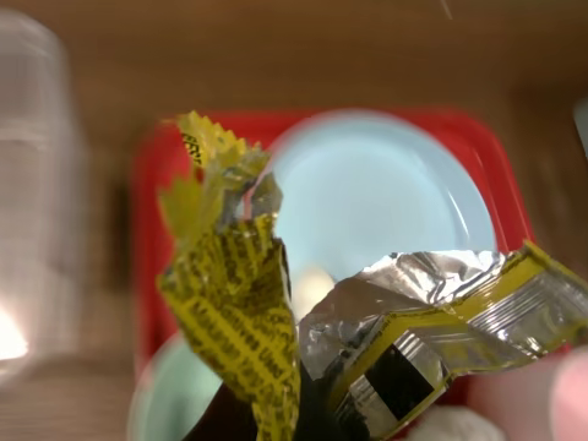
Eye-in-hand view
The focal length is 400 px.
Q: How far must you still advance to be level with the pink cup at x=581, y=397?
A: about 74 millimetres
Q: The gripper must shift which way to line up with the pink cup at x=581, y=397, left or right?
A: right
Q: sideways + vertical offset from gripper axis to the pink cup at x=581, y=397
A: right by 162 millimetres / down by 101 millimetres
